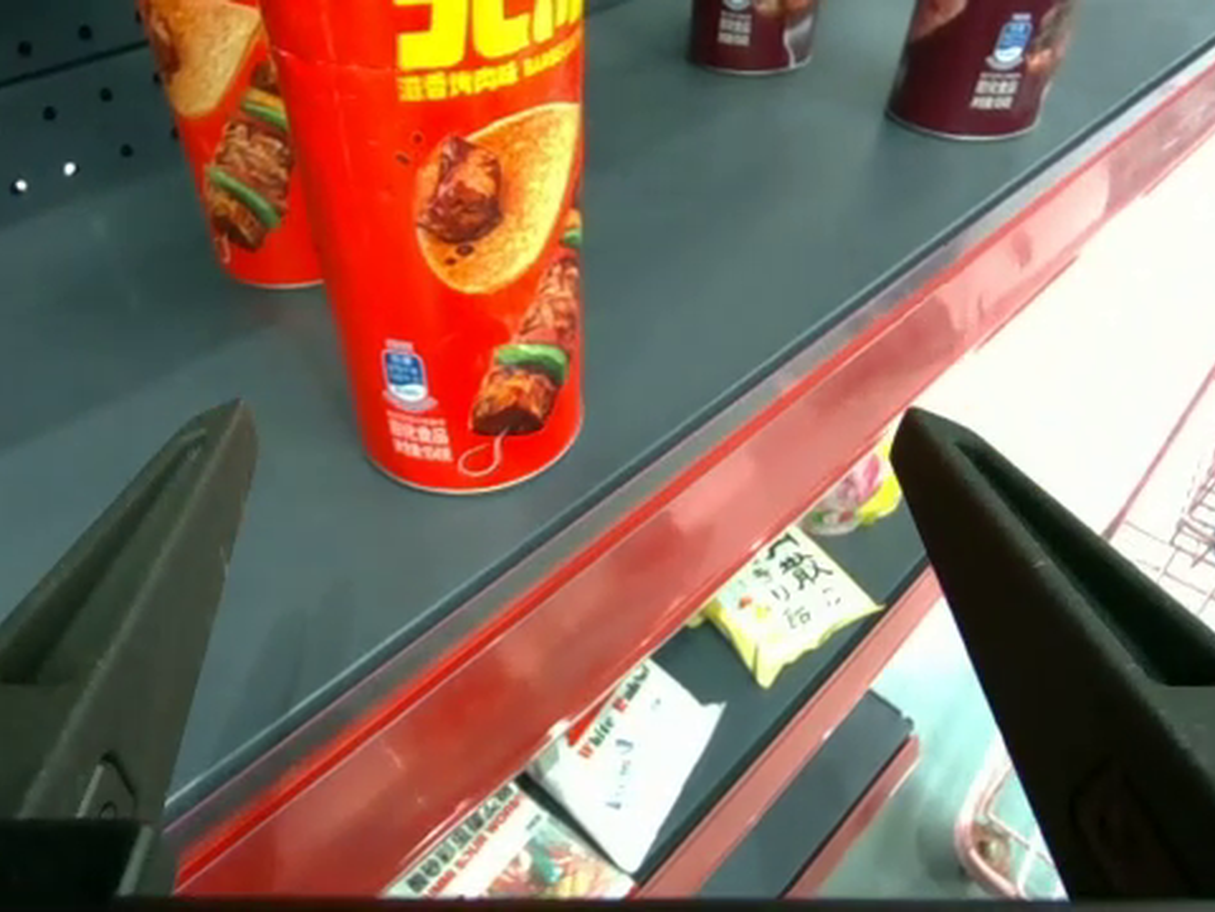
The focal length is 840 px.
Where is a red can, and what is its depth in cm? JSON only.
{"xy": [431, 84], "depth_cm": 15.6}
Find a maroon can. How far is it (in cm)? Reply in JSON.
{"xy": [983, 51], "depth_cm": 35.3}
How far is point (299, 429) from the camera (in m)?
0.26
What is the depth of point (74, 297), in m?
0.32
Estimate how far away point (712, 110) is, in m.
0.42
